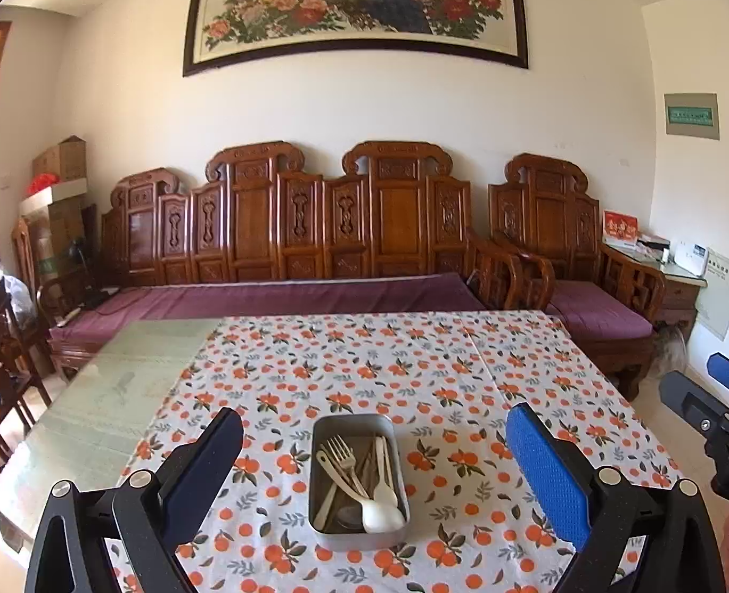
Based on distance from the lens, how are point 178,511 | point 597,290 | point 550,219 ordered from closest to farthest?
point 178,511, point 597,290, point 550,219

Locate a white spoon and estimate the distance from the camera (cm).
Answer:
(381, 514), 33.9 cm

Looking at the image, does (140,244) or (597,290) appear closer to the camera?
(597,290)

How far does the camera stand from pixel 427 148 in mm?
1435

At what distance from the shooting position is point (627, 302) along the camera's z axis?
122.5 cm

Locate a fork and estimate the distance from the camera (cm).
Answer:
(341, 453), 45.7 cm

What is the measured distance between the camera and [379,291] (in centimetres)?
138.3

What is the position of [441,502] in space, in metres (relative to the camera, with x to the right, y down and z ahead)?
(0.107, 0.287, 0.385)

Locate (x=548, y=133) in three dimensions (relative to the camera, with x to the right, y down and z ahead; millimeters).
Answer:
(972, -896, 1403)

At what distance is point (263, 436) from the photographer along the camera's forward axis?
0.509 m

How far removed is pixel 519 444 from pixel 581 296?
150.8 cm

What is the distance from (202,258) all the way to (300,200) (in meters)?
0.593

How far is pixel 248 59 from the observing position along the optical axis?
4.187ft

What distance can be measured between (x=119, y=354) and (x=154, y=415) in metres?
0.353

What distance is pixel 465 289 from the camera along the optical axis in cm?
136.4

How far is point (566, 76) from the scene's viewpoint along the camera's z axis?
4.146 feet

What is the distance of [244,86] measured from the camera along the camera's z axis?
1345 mm

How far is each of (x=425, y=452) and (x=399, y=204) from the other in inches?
48.63

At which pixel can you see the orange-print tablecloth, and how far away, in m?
[429,375], 0.666 m
